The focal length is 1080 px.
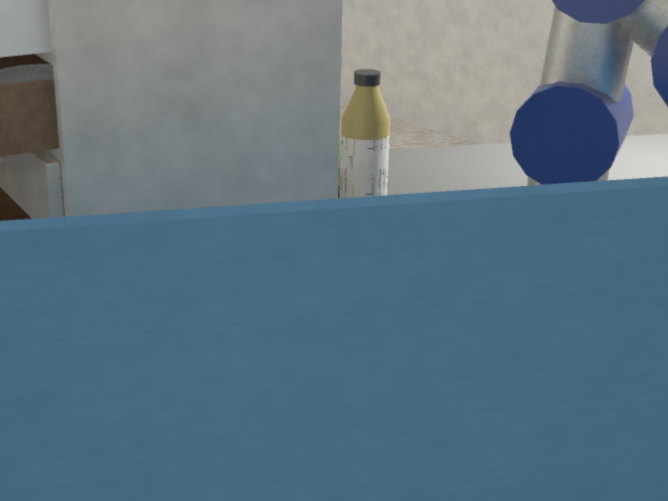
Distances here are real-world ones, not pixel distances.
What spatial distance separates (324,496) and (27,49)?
43.5 cm

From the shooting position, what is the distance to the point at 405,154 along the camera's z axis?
151.4cm

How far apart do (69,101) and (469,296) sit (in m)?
0.372

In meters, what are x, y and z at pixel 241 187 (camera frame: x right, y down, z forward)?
(-0.088, -0.060, 1.015)

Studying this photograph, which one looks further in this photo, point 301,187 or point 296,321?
point 301,187

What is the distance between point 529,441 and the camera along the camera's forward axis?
0.864 meters

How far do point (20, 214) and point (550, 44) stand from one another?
1.997 feet

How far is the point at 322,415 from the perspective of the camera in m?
0.807

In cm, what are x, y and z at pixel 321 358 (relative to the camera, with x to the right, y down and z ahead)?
(-0.9, 7.9, 78.8)

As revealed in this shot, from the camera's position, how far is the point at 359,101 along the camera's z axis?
47.47 inches

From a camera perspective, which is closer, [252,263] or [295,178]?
[252,263]

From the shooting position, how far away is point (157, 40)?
0.919 metres

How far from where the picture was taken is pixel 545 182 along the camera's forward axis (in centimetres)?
108.0

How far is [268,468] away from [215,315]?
0.138m

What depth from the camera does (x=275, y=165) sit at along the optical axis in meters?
1.028

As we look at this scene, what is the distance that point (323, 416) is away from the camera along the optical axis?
0.807 meters

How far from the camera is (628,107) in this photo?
1110 mm

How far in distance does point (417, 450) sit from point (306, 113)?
0.354m

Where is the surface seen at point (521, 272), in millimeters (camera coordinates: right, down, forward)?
(139, 17, 802)

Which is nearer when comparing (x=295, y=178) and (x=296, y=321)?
(x=296, y=321)

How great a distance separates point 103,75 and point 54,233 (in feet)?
0.803
